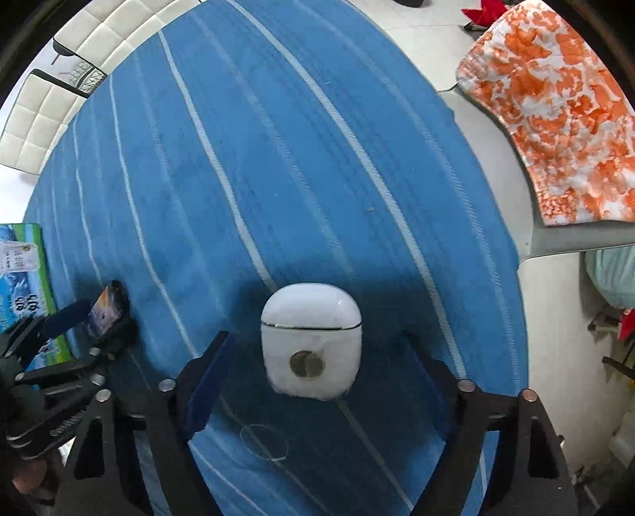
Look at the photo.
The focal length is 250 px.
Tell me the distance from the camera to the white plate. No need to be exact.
Not in frame.

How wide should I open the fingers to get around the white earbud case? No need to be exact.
About 4 cm.

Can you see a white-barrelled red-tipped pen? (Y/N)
N.

